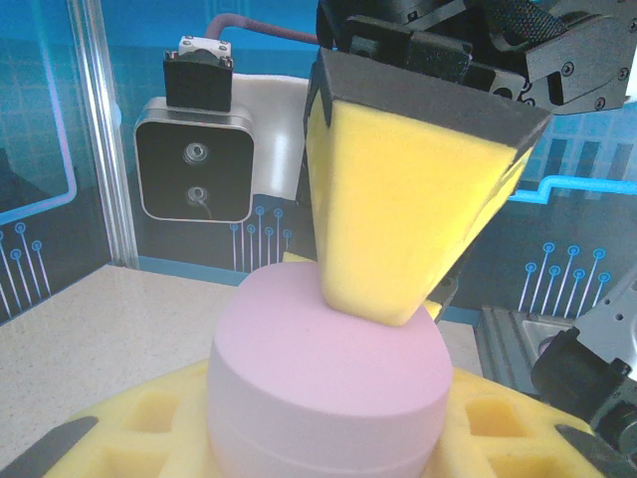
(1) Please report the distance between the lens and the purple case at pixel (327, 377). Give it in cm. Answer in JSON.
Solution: {"value_cm": 5.0}
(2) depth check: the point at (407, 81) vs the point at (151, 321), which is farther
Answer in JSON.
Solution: {"value": "point at (151, 321)"}
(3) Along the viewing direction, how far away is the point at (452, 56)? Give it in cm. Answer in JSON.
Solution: {"value_cm": 11.0}
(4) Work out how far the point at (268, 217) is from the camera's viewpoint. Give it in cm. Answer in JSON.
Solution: {"value_cm": 73.0}
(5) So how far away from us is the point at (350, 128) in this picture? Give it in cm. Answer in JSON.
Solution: {"value_cm": 6.8}
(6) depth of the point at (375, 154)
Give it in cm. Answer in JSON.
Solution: {"value_cm": 6.7}
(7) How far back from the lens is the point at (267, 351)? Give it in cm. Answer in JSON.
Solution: {"value_cm": 5.3}
